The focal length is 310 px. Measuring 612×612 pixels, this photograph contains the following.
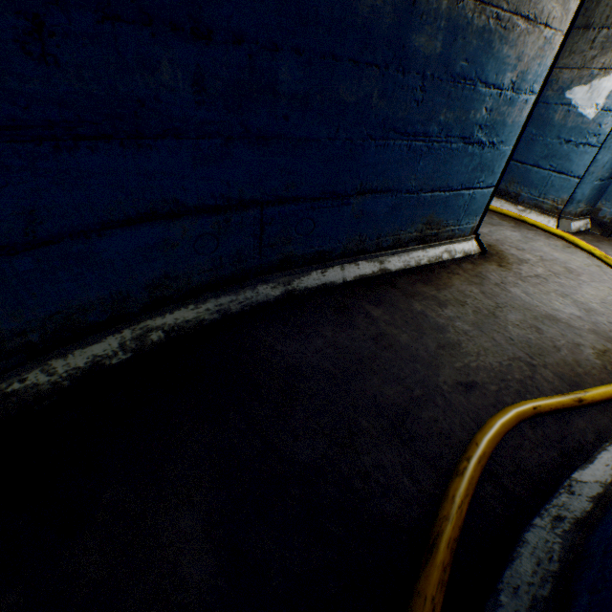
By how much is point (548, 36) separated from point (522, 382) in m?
2.21

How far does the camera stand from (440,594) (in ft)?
2.80

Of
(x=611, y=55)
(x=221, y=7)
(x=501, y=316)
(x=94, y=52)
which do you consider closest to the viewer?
(x=94, y=52)

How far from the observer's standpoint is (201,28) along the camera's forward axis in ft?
3.54

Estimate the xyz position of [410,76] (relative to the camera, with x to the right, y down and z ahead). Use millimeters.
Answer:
(568, -1248, 1661)

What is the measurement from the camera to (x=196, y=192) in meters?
1.37

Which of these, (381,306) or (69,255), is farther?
(381,306)

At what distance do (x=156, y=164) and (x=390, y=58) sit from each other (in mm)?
1284

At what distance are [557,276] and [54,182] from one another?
3560mm

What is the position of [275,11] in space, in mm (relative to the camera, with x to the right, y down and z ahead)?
(-118, -1150, 1197)

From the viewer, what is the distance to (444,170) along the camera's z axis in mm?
2197

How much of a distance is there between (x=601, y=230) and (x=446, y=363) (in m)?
3.91

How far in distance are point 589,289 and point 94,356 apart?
3625mm

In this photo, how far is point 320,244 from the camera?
2.01 m

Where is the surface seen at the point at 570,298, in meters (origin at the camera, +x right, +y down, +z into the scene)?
(2.12, -0.06, 2.45)

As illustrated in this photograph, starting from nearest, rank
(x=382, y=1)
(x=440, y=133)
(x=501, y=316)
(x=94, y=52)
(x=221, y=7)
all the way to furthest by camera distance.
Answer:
(x=94, y=52)
(x=221, y=7)
(x=382, y=1)
(x=440, y=133)
(x=501, y=316)

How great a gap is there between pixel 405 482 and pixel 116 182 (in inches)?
61.6

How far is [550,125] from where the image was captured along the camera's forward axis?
144 inches

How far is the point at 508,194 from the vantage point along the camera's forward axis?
421cm

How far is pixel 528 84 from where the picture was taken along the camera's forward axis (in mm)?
2127

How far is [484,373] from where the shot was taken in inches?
65.4

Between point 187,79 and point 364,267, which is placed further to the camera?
point 364,267

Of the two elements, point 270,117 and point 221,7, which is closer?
point 221,7
